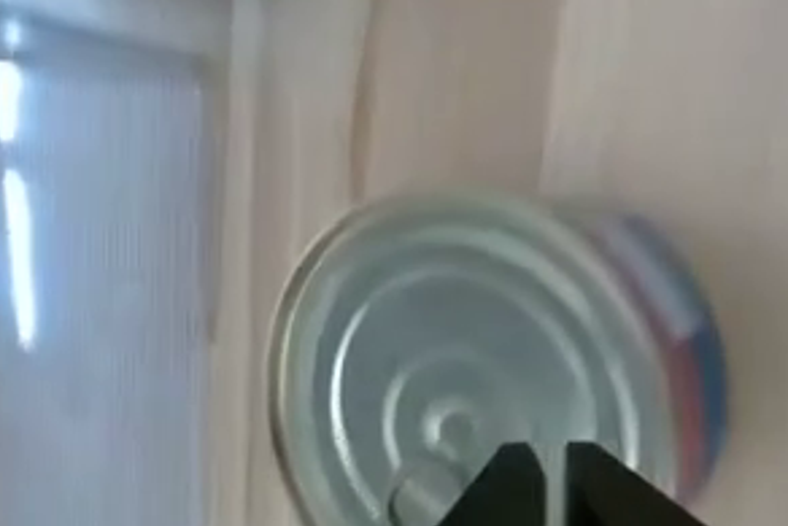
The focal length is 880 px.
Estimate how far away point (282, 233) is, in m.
0.22
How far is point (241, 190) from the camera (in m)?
0.22
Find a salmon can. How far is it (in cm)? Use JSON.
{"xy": [495, 319], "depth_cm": 13.6}
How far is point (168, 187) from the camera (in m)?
0.23
